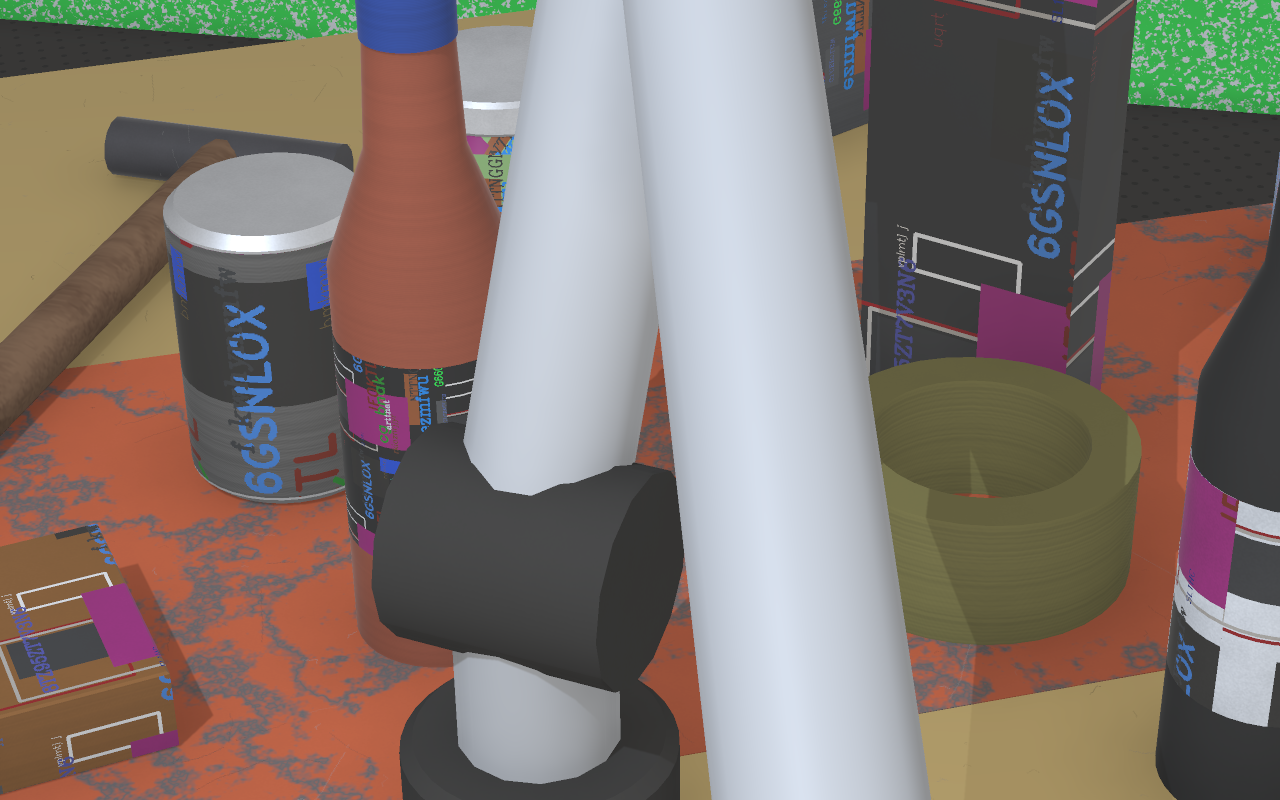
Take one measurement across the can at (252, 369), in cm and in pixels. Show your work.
Real size ≈ 12.5 cm
Endpoints: (249, 499), (259, 154)
Size in the image = √((259 - 249)² + (499 - 154)²) = 345 px
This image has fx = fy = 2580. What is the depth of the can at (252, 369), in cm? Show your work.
Depth = focal length · real size / size in the image = 2580 · 12.5 / 345 = 93.5 cm
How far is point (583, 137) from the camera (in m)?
0.701
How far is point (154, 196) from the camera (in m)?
1.104
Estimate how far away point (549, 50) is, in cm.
70.7
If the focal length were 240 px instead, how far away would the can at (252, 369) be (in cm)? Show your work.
Depth = focal length · real size / size in the image = 240 · 12.5 / 345 = 8.7 cm
